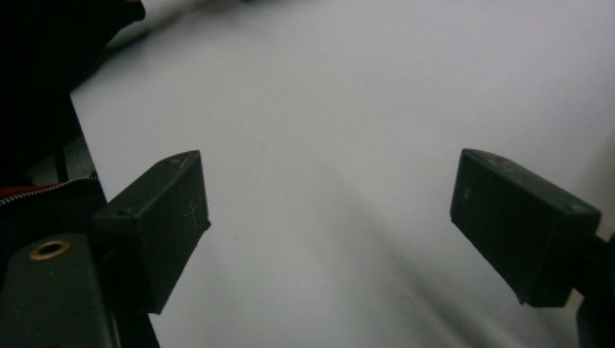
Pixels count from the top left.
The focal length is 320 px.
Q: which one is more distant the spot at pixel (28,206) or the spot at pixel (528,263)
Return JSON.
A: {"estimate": "spot at pixel (28,206)"}
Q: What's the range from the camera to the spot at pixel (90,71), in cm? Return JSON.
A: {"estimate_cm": 32.8}
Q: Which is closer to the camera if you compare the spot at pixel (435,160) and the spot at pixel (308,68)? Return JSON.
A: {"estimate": "spot at pixel (435,160)"}
